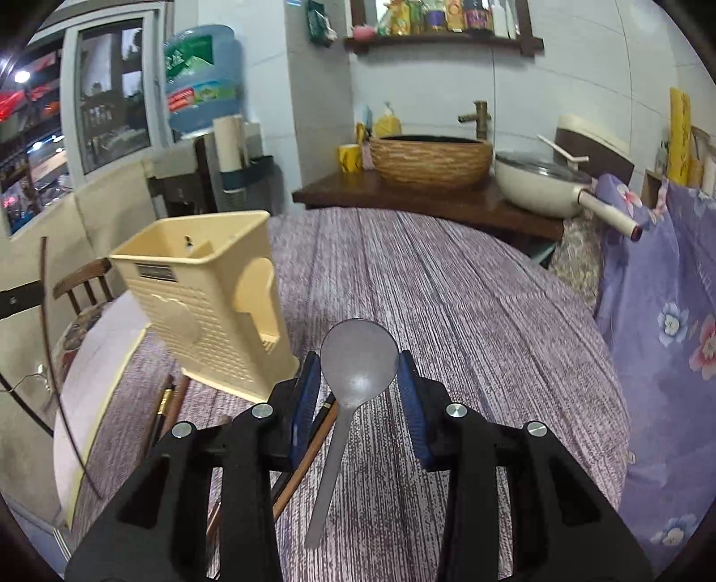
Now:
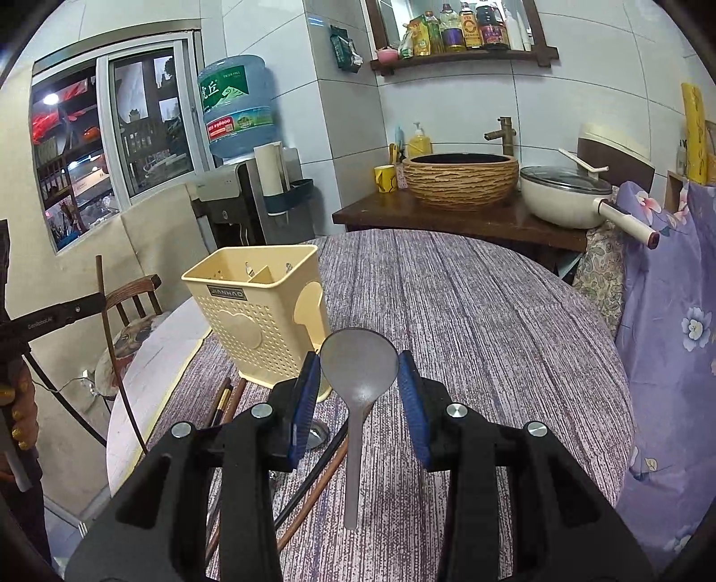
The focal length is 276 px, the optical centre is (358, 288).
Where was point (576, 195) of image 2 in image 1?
[555, 182]
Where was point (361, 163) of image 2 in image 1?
[326, 141]
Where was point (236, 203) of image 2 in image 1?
[192, 179]
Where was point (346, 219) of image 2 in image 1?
[306, 197]
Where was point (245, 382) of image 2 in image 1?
[188, 380]
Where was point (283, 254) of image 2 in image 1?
[227, 224]
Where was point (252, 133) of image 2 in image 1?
[213, 105]
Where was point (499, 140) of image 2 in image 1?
[473, 124]
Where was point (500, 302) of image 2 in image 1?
[479, 289]
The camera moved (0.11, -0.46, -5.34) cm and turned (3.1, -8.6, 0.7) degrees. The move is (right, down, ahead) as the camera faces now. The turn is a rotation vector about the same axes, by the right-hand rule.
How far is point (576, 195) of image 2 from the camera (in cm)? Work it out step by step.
Match in image 1: (555, 182)
Lens distortion: too large to triangulate
Depth ≈ 46.1 cm
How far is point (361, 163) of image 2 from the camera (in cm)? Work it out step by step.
Match in image 1: (326, 141)
Lens distortion: too large to triangulate
Depth ≈ 100.7 cm
